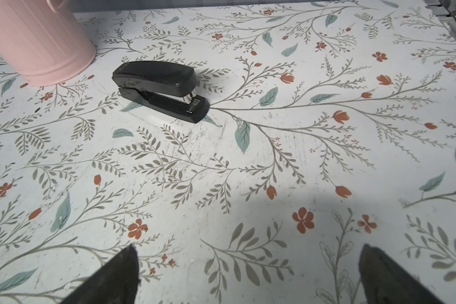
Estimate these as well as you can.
1. how much up/down does the arm need to go, in the tool frame, to face the black stapler at (162, 88) straight on
A: 0.8 inches up
B: 0.8 inches down
A: 0.8 inches up
2. Would a move to the left bring the gripper in line with the black stapler at (162, 88)?
A: Yes
B: No
A: Yes
3. What's the approach-axis offset to the black stapler at (162, 88) from the fingertips?
A: 11.0 inches
B: 6.1 inches
C: 19.9 inches
B: 6.1 inches
